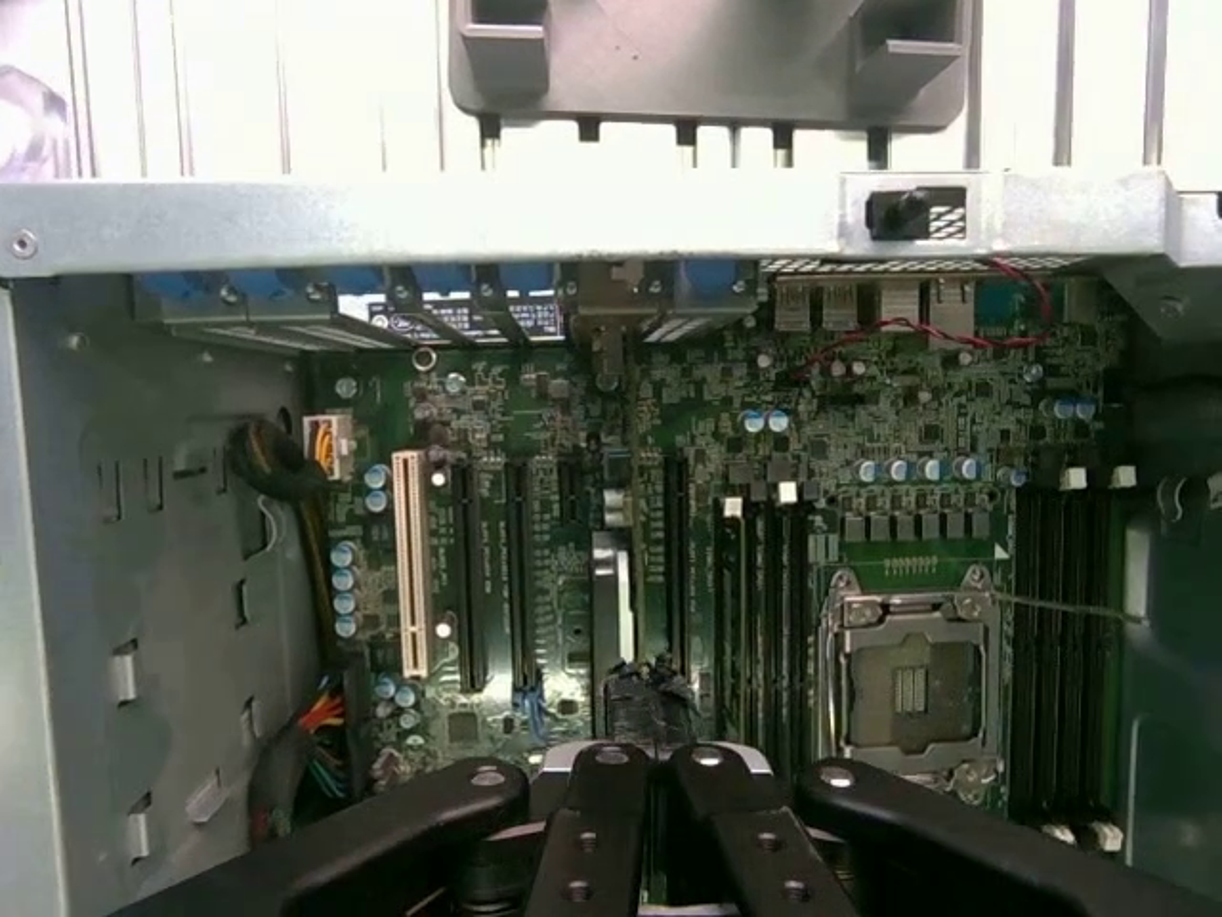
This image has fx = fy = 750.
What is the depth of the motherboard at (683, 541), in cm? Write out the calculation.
Physical size ~ 31.2 cm
Edges: (329, 535), (1106, 549)
Size in the image = sqrt((1106 - 329)**2 + (549 - 535)**2) = 777 px
Depth = focal length * physical size / size in the image = 750 * 31.2 / 777 = 30.1 cm
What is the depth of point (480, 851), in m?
0.09
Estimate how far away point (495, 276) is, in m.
0.18
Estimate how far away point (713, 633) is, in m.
0.30
